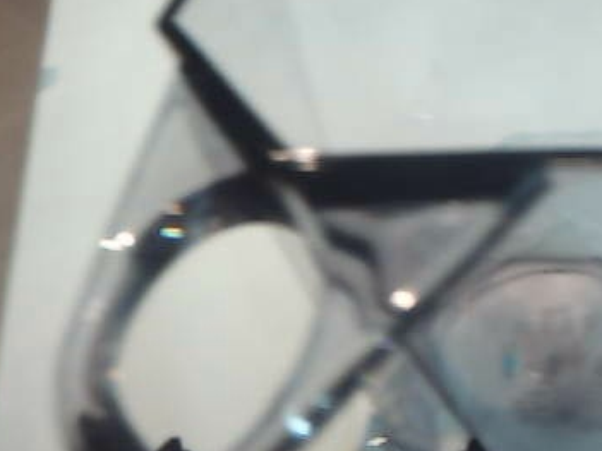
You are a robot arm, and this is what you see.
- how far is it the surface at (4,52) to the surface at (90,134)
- approx 177.8 cm
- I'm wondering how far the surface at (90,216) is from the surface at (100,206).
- Estimated: 0.4 cm.
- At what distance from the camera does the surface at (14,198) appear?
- It's roughly 150.4 cm from the lens.
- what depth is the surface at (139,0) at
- Approximately 31.0 cm.
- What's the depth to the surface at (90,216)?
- It's about 23.2 cm away.
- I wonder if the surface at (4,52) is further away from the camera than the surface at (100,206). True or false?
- True
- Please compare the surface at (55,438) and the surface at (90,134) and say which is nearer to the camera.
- It looks like the surface at (55,438) is nearer.
